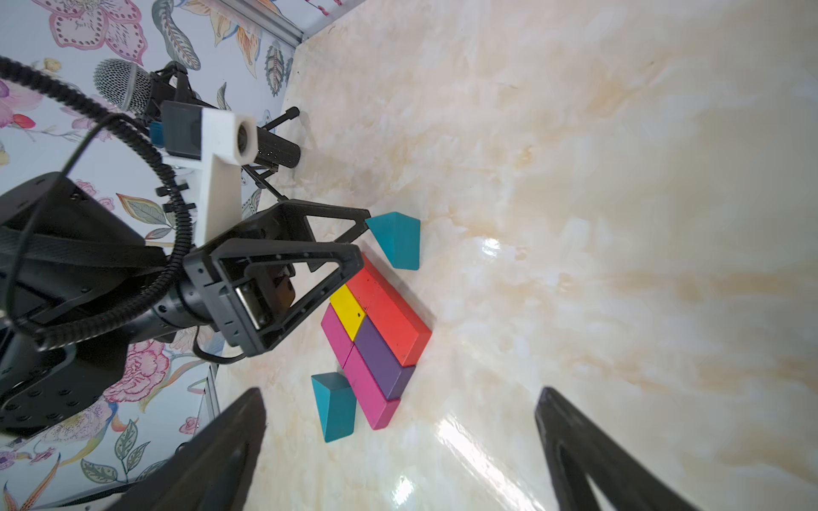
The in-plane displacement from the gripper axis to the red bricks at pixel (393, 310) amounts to 0.7 centimeters to the left and 5.7 centimeters down.
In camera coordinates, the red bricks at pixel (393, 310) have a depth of 22.8 centimeters.
